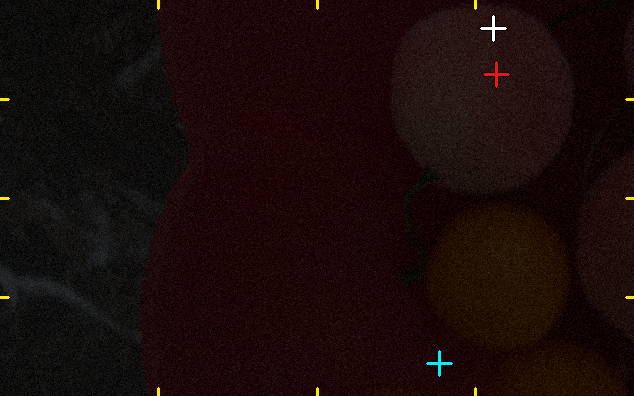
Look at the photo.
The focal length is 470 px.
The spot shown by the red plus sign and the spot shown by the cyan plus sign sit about 75 mm from each other.
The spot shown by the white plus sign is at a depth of 86 mm.
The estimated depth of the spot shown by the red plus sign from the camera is 85 mm.
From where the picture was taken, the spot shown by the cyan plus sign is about 125 mm away.
